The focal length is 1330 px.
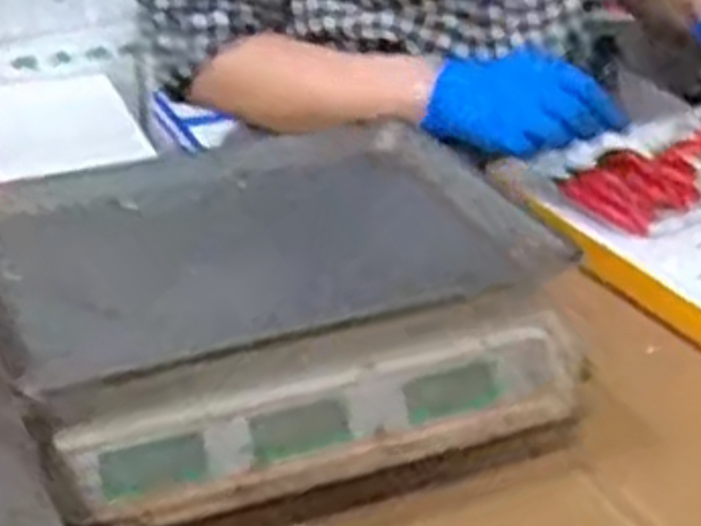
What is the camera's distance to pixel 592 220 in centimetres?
96.1

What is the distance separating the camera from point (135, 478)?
0.668 meters

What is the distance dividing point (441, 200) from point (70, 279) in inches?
9.16

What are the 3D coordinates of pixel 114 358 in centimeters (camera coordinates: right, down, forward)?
(-12.7, 5.2, 71.1)

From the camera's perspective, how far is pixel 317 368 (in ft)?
2.327

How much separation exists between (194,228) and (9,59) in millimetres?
1846

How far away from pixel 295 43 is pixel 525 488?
466 mm

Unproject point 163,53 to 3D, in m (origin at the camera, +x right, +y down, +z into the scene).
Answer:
(-0.148, -0.166, 1.053)

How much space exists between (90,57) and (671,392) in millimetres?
1906

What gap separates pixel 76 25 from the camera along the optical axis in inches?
100.85

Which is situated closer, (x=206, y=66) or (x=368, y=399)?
(x=368, y=399)

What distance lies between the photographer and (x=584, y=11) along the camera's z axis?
1.079m

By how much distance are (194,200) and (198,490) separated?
24.7cm

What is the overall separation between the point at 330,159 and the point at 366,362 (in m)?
0.228

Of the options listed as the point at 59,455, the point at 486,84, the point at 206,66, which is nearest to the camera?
the point at 59,455

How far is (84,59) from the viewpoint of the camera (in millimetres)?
2593

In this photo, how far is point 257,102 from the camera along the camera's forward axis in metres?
1.085

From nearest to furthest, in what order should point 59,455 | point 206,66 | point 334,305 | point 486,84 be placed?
point 59,455, point 334,305, point 486,84, point 206,66

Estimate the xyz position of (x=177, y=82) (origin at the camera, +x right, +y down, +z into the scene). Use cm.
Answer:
(-13.8, -14.4, 105.9)

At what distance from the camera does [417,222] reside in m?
0.814

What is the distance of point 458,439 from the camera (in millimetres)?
733
